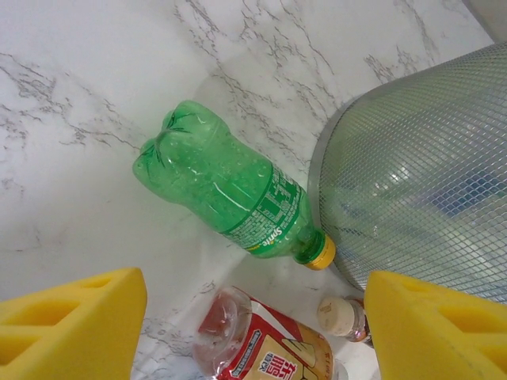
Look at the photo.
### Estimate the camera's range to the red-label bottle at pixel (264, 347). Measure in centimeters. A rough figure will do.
about 20 cm

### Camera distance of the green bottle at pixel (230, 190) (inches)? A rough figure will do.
about 7 in

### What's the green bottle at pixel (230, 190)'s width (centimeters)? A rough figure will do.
about 6 cm

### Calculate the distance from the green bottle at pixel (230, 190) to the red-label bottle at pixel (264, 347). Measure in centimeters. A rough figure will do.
about 10 cm

